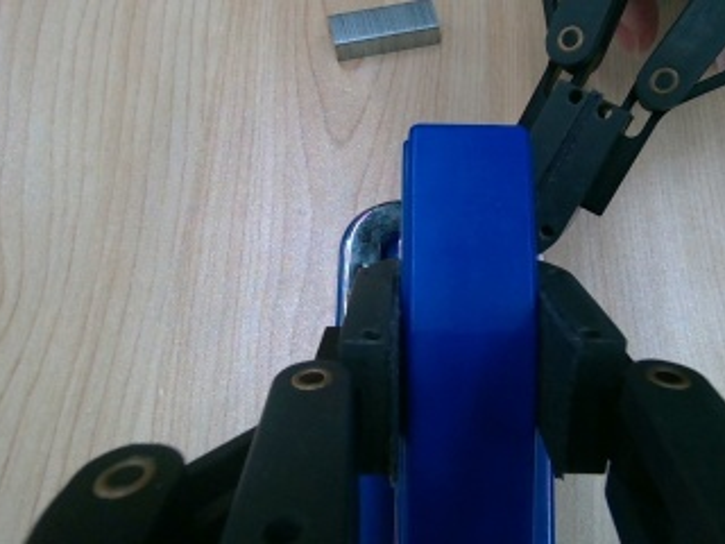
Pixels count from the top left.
The blue stapler near <467, 282> has a depth from the camera of 7 centimetres.
Measured from the camera, the surface at <576, 440> is 7 centimetres away.
Measured in 3D, the distance from the surface at <592, 39> to the blue stapler near <467, 282> is 6 centimetres.
Along the camera's viewing axis, the surface at <14, 359> is 14 centimetres out.
The Euclidean distance from the surface at <14, 359> to the surface at <576, 440> measures 15 centimetres.
The range from the camera to the surface at <606, 465> is 7 centimetres.
